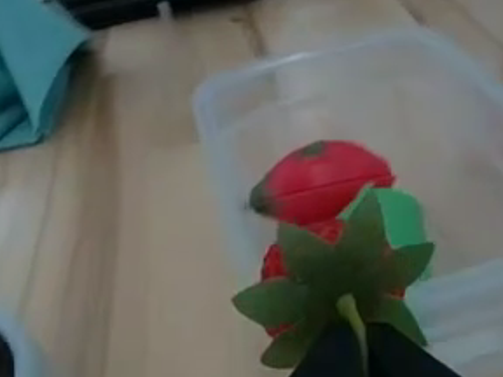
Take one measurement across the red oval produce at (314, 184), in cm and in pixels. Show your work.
Real size: about 6.3 cm
Edges: (263, 214), (370, 152)
Size in pixels = sqrt((370 - 263)^2 + (214 - 152)^2) = 124 px
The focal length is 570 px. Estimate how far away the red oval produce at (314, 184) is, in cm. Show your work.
Distance from the camera = focal length * real size / size in pixels = 570 * 6.3 / 124 = 29.0 cm
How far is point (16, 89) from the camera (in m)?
0.442
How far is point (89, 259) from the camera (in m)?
0.325
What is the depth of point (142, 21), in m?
0.587
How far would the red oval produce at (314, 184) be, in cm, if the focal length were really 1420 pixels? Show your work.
Distance from the camera = focal length * real size / size in pixels = 1420 * 6.3 / 124 = 72.1 cm
